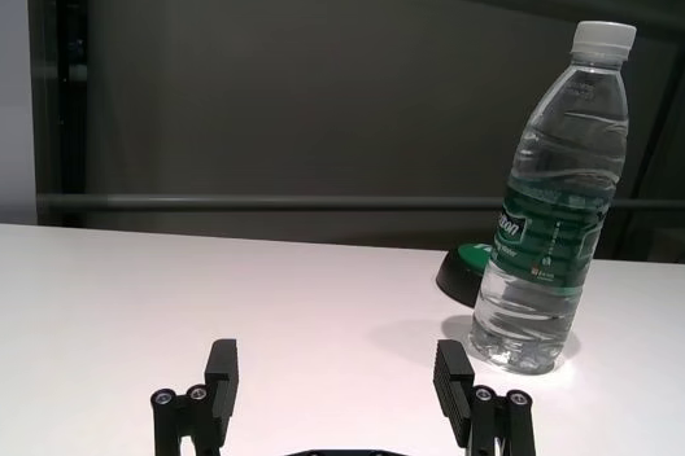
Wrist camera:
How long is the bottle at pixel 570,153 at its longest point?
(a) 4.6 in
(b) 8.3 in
(b) 8.3 in

